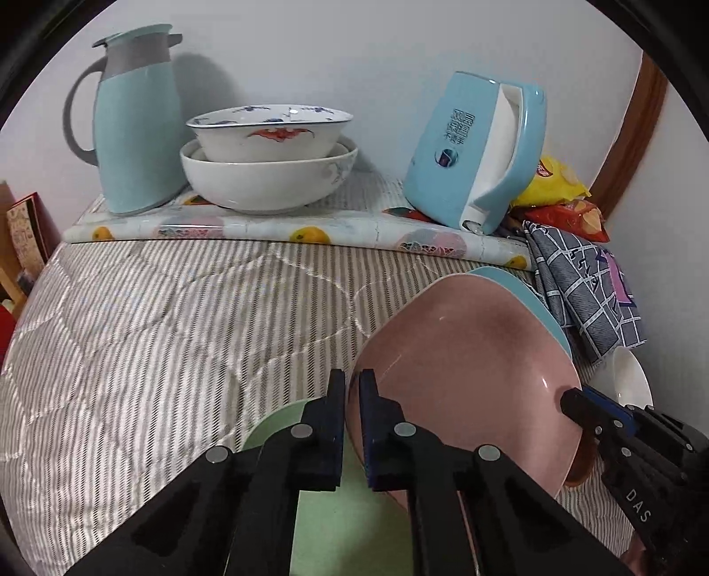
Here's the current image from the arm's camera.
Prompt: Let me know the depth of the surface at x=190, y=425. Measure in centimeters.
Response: 14.5 centimeters

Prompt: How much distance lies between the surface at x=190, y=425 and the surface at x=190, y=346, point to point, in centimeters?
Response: 5.9 centimeters

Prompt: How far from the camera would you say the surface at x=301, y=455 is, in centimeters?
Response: 7.4 centimeters

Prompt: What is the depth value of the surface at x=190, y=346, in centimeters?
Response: 17.7 centimeters

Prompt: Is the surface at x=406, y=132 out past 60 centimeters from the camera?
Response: nope

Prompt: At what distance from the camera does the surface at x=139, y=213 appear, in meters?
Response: 0.240 meters

